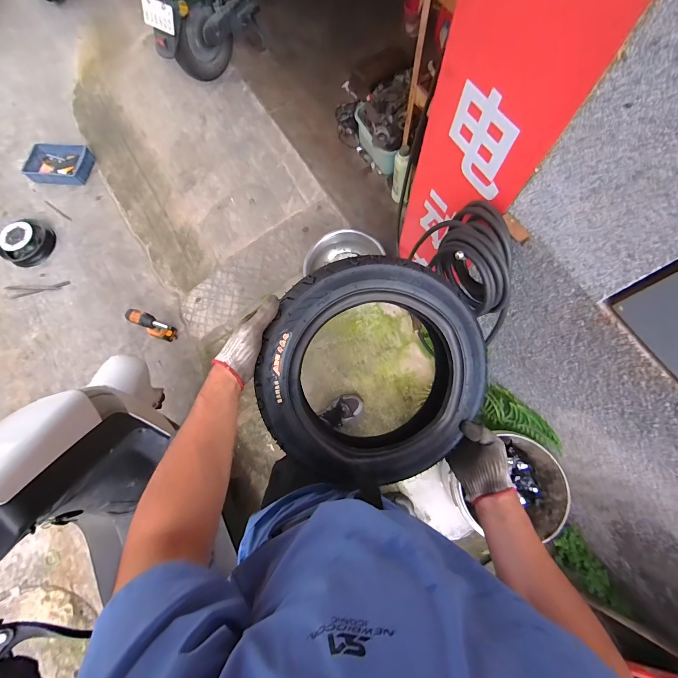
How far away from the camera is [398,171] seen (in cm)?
151.4

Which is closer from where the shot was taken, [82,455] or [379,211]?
[82,455]

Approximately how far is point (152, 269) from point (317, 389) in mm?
1299

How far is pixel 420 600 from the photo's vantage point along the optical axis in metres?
0.225

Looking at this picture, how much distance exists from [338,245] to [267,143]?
2.959ft

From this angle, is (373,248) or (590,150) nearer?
(590,150)

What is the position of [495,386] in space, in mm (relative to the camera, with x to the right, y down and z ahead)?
(541, 165, 1134)

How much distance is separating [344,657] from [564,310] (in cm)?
73.0

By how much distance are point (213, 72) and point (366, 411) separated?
7.239 feet

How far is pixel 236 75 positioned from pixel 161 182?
907mm

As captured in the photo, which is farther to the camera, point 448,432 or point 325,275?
point 448,432

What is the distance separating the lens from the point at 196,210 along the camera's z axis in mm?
1918

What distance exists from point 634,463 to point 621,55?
0.788 metres

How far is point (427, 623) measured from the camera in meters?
0.204

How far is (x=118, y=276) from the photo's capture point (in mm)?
1973

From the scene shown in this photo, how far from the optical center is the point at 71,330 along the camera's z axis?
73.73 inches

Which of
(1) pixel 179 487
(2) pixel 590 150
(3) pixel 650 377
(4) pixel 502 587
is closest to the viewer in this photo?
(4) pixel 502 587

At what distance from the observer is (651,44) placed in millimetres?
370

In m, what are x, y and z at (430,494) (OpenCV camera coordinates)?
(0.376, 0.638, 1.340)

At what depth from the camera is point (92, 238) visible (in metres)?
2.068

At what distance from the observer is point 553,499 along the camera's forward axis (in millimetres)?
1033

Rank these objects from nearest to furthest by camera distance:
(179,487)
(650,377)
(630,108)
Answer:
(179,487)
(630,108)
(650,377)

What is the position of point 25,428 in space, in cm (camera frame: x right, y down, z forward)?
(-68.4, 19.6, 71.5)
